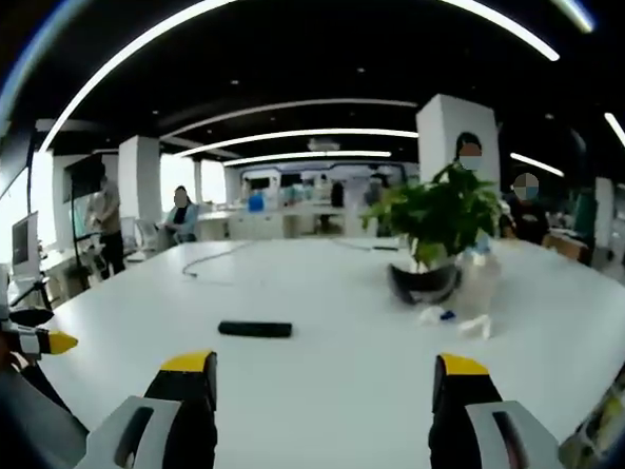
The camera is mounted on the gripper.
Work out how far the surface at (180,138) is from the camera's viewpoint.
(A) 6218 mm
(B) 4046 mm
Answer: B
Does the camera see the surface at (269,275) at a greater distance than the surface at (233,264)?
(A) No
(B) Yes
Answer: A
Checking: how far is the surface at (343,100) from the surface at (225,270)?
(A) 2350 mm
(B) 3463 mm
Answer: B
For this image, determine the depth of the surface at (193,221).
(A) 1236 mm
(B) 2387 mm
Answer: B
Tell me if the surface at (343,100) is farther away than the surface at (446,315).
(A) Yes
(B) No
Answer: A
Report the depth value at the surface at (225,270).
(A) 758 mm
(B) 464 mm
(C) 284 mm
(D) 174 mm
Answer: A
